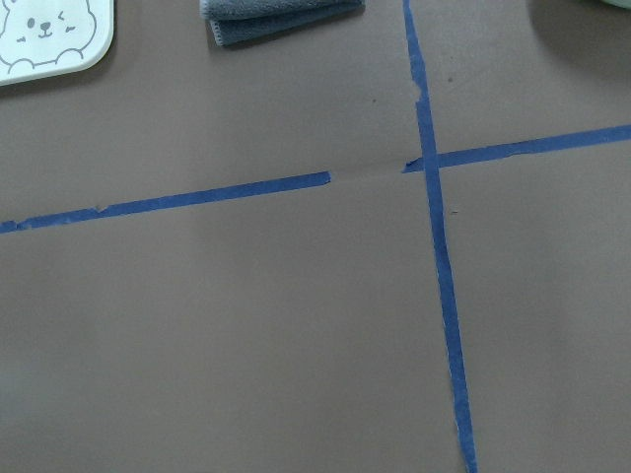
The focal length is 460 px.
**Question:** For this image, determine the depth of pixel (482, 76). Roughly is fine.
**Answer:** Depth: 32 cm.

**Question:** 70 cm: is pixel (280, 269) farther than that from the camera? True or false?
**Answer:** False.

**Question:** Quick one: depth of pixel (15, 36)? Roughly is fine.
**Answer:** 41 cm or so.

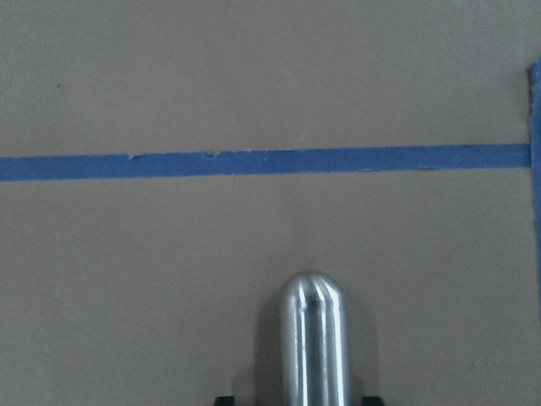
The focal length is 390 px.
**Question:** For this image, determine the depth of pixel (239, 181). Roughly is fine.
**Answer:** Depth: 16 cm.

**Question:** 30 cm: is pixel (321, 330) farther than that from the camera? True or false?
**Answer:** False.

**Question:** Quick one: depth of pixel (377, 233)? Roughly is fine.
**Answer:** 16 cm or so.

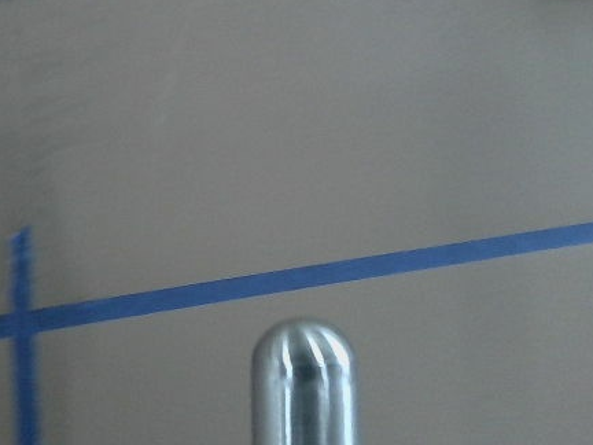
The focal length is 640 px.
**Question:** For this image, determine the depth of pixel (52, 405). Roughly is fine.
**Answer:** Depth: 26 cm.

**Question:** 16 cm: is pixel (29, 135) farther than that from the camera? True or false?
**Answer:** True.

**Question:** Quick one: depth of pixel (514, 25)? Roughly is fine.
**Answer:** 31 cm or so.

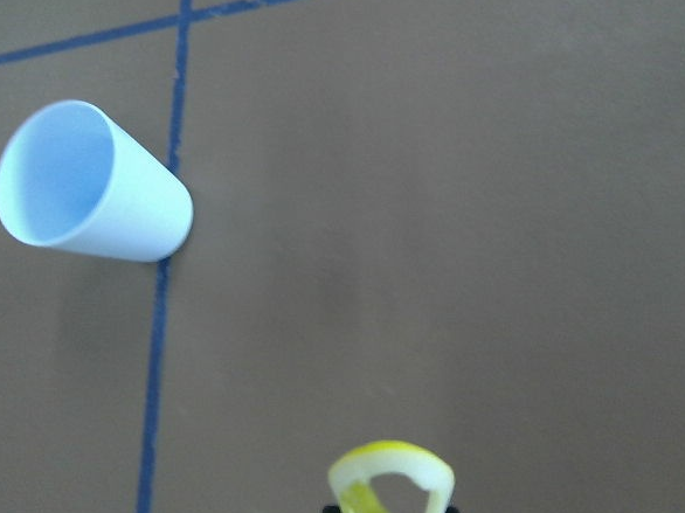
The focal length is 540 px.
**Question:** For this image, determine the depth of pixel (154, 19). Roughly is fine.
**Answer:** Depth: 41 cm.

**Question:** 50 cm: is pixel (662, 496) farther than that from the camera? True or false?
**Answer:** False.

**Question:** Quick one: depth of pixel (339, 512)? Roughly is fine.
**Answer:** 15 cm or so.

